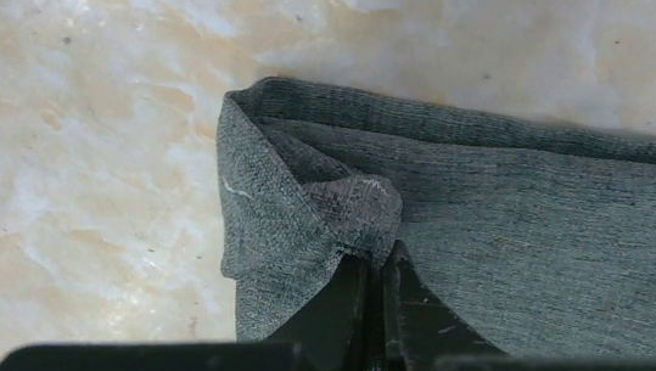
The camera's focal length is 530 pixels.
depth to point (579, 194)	15.8 centimeters
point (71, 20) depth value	16.7 centimeters
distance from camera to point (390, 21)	15.0 centimeters
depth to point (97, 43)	16.9 centimeters
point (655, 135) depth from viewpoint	15.1 centimeters
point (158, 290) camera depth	21.2 centimeters
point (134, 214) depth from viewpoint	19.7 centimeters
